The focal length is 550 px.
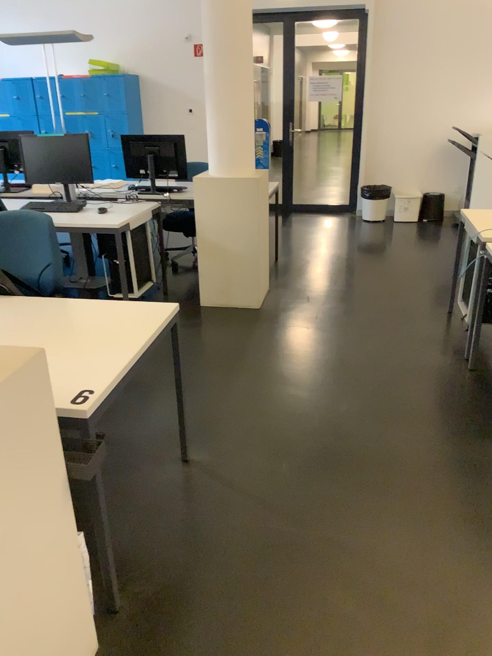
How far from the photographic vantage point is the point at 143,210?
401cm

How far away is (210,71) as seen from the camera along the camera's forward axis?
11.7 ft

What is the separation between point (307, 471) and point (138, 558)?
0.78 meters

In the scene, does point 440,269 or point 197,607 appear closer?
point 197,607

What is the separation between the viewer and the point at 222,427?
8.60 ft

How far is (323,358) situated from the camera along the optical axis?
10.8 feet

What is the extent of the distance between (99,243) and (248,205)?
4.56 feet

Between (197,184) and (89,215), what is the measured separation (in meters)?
0.78

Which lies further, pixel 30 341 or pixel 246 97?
pixel 246 97

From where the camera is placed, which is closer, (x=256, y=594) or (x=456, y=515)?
(x=256, y=594)

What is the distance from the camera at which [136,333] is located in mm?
1859

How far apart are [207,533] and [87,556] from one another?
16.6 inches

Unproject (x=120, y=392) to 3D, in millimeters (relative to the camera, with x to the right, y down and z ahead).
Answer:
(-657, 376, 2891)

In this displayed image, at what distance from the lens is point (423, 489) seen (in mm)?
2168

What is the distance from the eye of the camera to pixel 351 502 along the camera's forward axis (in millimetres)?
2117

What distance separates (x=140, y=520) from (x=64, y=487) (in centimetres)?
78

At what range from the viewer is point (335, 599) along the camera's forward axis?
1.71 metres

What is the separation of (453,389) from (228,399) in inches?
46.8

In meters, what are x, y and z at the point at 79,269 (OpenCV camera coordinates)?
(-1.38, -0.43, 4.58)

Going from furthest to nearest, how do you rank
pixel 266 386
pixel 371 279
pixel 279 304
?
1. pixel 371 279
2. pixel 279 304
3. pixel 266 386

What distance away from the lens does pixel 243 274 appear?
4012 millimetres

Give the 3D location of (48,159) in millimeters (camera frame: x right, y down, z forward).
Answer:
(-1475, -1217, 4117)

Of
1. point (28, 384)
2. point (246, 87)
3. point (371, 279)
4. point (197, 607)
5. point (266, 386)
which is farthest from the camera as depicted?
point (371, 279)
